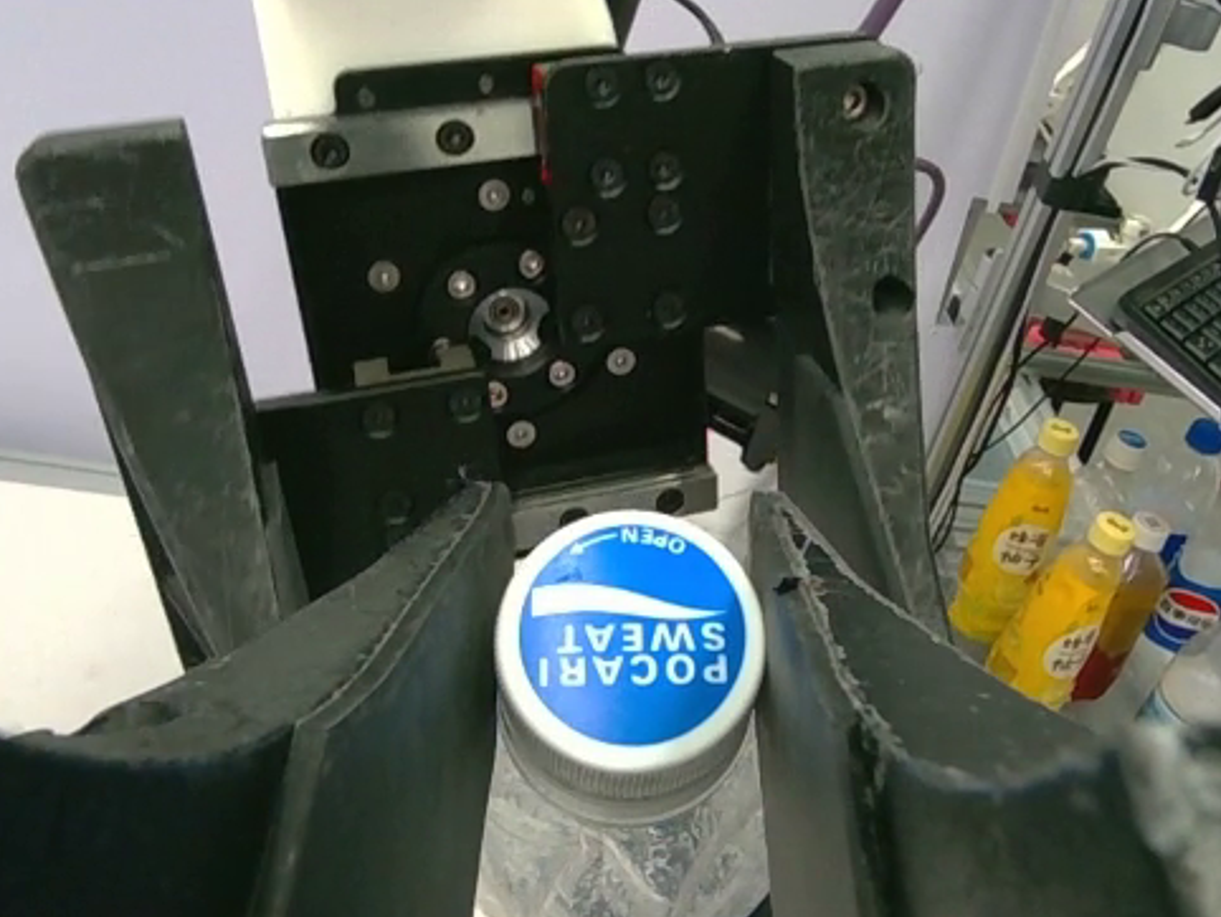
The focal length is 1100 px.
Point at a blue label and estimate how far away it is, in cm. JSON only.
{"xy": [632, 644], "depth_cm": 11.7}
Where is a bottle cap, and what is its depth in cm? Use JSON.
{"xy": [1110, 538], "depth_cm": 80.1}
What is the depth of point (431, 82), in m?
0.181
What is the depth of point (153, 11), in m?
0.777
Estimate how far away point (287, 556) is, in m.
0.168
